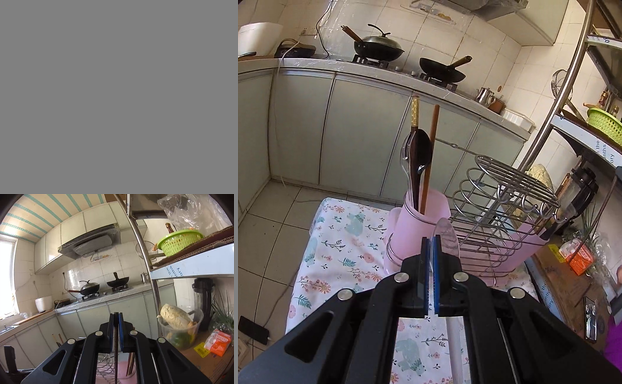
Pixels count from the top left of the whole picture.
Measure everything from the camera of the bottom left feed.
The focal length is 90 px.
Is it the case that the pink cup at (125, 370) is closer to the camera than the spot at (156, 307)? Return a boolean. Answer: true
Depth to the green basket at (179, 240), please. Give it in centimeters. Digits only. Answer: 19.3
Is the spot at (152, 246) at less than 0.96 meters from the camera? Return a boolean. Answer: true
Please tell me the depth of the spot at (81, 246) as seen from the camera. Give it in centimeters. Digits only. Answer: 111.3
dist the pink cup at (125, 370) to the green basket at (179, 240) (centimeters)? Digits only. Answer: 41.6
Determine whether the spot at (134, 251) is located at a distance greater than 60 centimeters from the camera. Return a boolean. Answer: true
